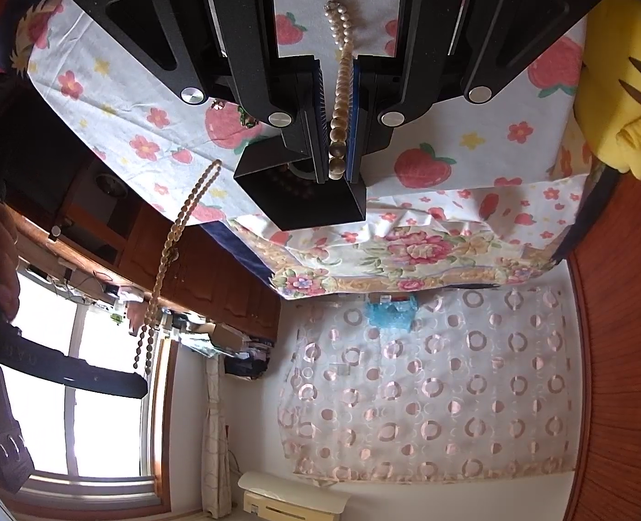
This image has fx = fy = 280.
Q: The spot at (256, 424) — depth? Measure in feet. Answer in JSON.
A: {"estimate_ft": 7.0}
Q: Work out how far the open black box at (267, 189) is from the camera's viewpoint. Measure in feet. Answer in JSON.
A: {"estimate_ft": 1.2}
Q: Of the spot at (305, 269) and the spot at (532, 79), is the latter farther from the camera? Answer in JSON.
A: {"estimate": false}
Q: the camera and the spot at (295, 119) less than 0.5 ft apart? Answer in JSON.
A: {"estimate": true}
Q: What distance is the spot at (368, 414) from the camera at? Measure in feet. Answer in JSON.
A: {"estimate_ft": 6.1}
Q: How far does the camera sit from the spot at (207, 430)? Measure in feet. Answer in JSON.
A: {"estimate_ft": 6.1}
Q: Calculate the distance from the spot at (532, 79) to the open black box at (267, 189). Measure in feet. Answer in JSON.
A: {"estimate_ft": 1.2}
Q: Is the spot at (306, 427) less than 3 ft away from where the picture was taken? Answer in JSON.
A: {"estimate": false}
